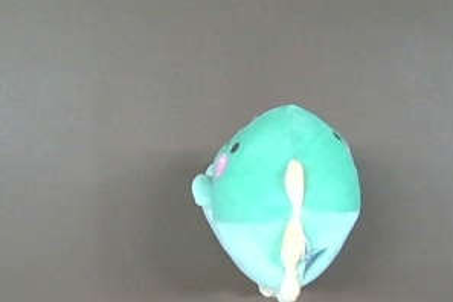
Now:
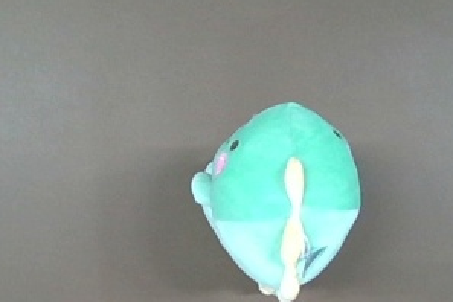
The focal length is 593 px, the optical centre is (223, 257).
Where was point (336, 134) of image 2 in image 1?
[336, 137]
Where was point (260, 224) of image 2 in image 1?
[260, 226]
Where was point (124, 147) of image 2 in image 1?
[124, 149]
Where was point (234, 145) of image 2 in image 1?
[234, 147]
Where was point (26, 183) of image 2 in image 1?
[27, 185]
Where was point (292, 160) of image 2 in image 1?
[292, 163]
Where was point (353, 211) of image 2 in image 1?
[353, 213]
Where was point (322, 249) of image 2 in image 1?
[322, 251]
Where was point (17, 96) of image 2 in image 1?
[18, 98]
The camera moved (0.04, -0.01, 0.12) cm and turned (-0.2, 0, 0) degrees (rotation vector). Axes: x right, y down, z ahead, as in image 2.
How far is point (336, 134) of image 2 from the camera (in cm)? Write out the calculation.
In image 1: (336, 137)
Lens distortion: small
Corrected for the turn = (336, 137) rotated by (0.2, 0, 0) degrees = (336, 135)
Parallax in y = 135 - 134 = 1 px, too small to triangulate
Depth ≈ 39.4 cm
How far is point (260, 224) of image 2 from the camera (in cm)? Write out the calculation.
In image 1: (260, 226)
Lens distortion: small
Corrected for the turn = (260, 226) rotated by (0.2, 0, 0) degrees = (260, 224)
Parallax in x = 260 - 260 = 0 px, too small to triangulate
Depth ≈ 38.2 cm
